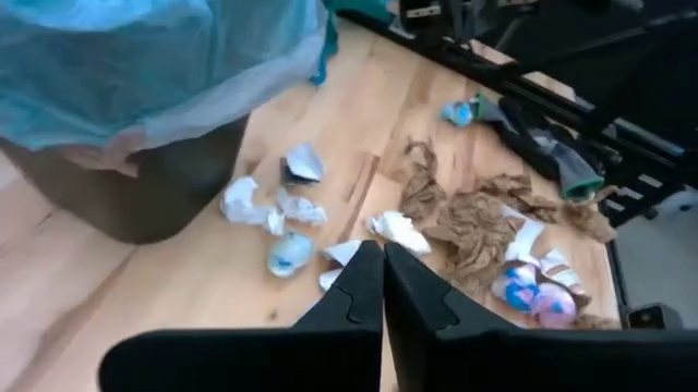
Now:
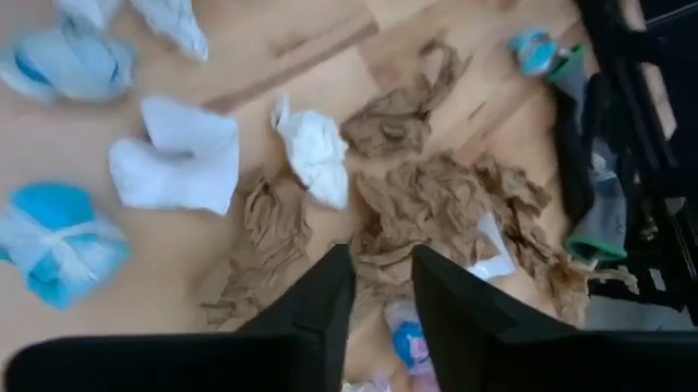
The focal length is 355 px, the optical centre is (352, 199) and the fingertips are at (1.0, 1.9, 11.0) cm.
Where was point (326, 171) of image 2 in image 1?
[412, 236]
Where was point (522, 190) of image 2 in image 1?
[511, 183]
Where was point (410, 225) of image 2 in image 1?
[469, 235]
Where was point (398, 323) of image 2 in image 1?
[504, 290]
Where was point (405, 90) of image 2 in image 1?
[415, 176]
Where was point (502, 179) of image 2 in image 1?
[495, 184]
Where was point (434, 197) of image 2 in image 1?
[469, 216]
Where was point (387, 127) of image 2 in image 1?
[422, 197]
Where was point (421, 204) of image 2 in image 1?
[465, 224]
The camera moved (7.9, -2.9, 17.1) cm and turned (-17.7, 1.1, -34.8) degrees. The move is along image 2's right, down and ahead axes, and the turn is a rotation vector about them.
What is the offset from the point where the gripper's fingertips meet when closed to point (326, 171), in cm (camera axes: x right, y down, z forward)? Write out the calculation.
In image 1: (412, 236)
Lens distortion: small
Without the rotation = (412, 236) rotated by (17.7, -1.1, 34.8) degrees = (406, 158)
Disparity in x = 406 - 326 = 80 px
Pixels from centre = 406 - 352 = 54 px
Depth = (focal length * move right - pixels from centre * move ahead) / disparity = (355 * 7.9 - 54 * 17.1) / 80 = (2804.5 - 923.4) / 80 = 1881.1 / 80 = 23.5 cm
Right of the camera = (x - centre x) * depth / focal length = (326 - 352) * 23.5 / 355 = -1.7 cm
Down from the camera = (y - centre y) * depth / focal length = (171 - 199) * 23.5 / 355 = -1.9 cm
Offset = (right, down, depth) - fingertips = (-1.7, -1.9, 23.5) - (1.0, 1.9, 11.0) = (-2.7, -3.8, 12.5) cm
Between the fingers? no
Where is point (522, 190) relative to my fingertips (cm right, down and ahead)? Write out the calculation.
In image 1: (511, 183)
Lens distortion: small, but the shift is too small to rely on once the turn is undone
Depth ≈ 32.5 cm
Right of the camera ≈ 15.8 cm
Down from the camera ≈ -0.9 cm
Offset = (right, down, depth) - fingertips = (15.8, -0.9, 32.5) - (1.0, 1.9, 11.0) = (14.8, -2.8, 21.5) cm
Between the fingers? no
